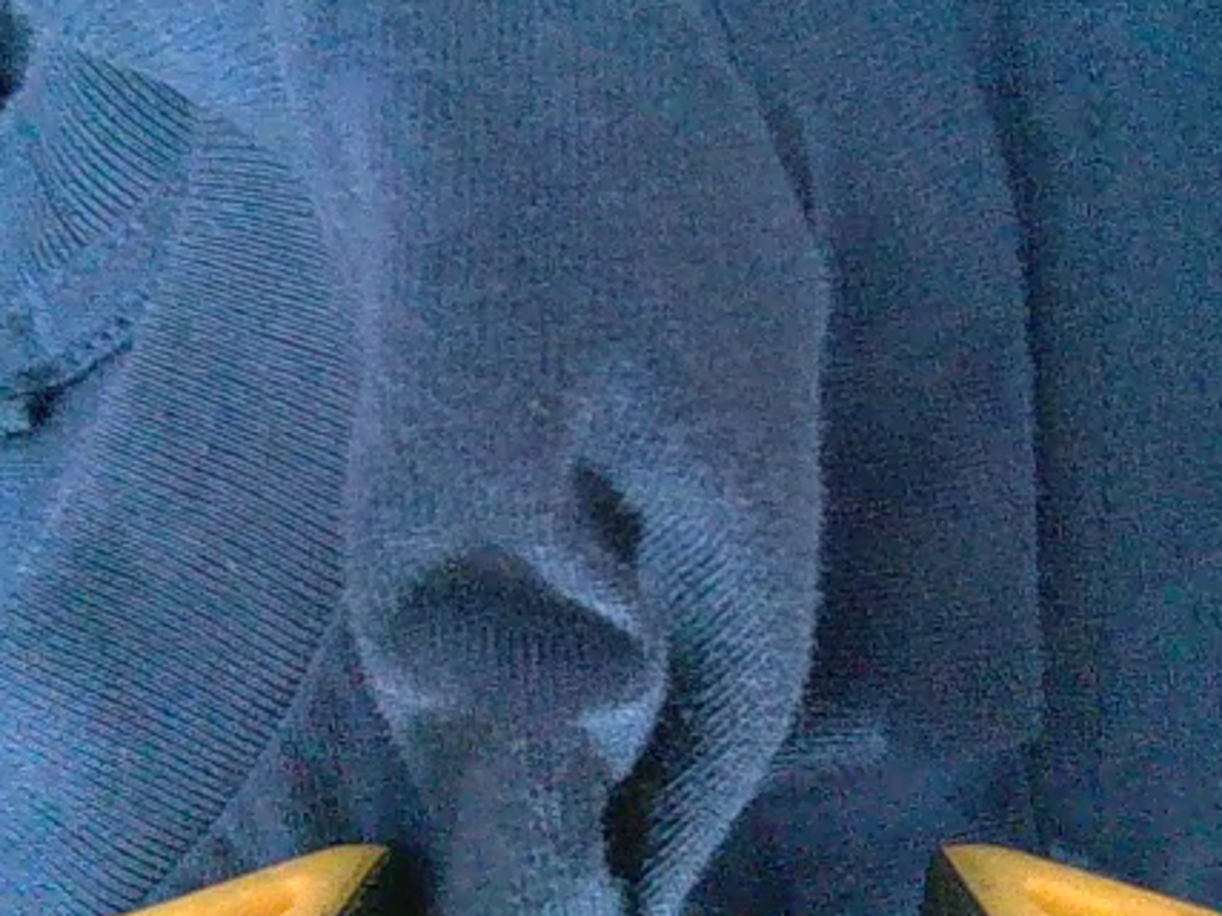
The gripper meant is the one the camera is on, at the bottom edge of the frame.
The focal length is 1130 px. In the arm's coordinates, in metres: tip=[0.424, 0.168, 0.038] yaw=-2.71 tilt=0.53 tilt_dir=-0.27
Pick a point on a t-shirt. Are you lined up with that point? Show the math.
T-shirt: at (596, 350)
Spot straight below the gripper: (666, 904)
Gap right in the picture: about 0.000 m
Gap up in the picture: about 0.046 m
Picture right, in the arm's axes = (cos(yaw), sin(yaw)) = (cos(-2.71), sin(-2.71)) = (-0.908, -0.418)
Picture up, in the arm's axes = (-sin(yaw), cos(yaw)) = (0.418, -0.908)
Move = gap right * picture right + gap up * picture up = 0.000 * (-0.908, -0.418) + 0.046 * (0.418, -0.908) = (0.019, -0.042) m
New position = tip + move = (0.424, 0.168) + (0.019, -0.042) = (0.443, 0.126) m
Length of the move = sqrt(0.019^2 + (-0.042)^2) = 0.046 m
Lined up (within 0.02 m)? 0.046 >= 0.02, so no
